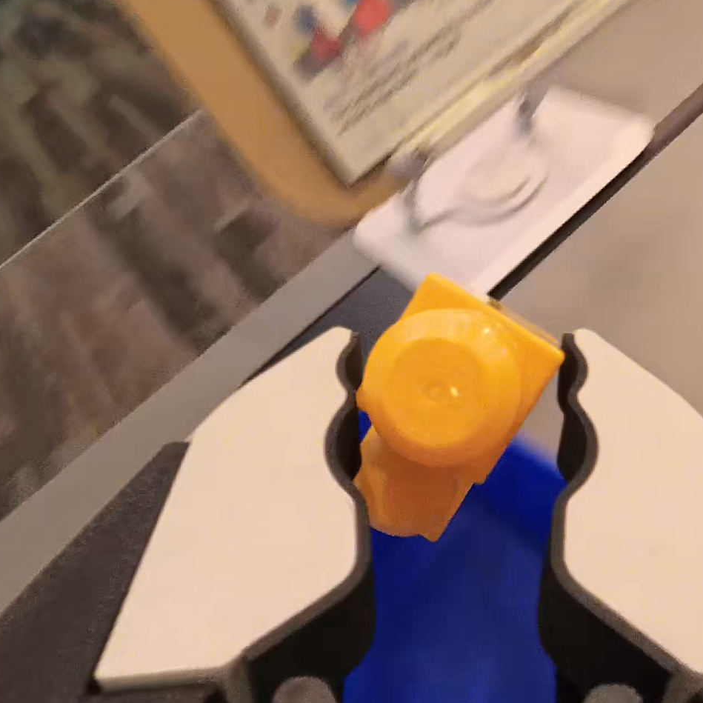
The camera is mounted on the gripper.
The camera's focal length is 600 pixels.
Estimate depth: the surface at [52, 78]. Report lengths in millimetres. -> 3835 millimetres
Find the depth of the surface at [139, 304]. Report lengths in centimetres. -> 206 centimetres
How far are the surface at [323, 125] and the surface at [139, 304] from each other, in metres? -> 1.84 metres
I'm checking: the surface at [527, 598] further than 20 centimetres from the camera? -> yes
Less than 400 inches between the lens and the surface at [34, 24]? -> yes
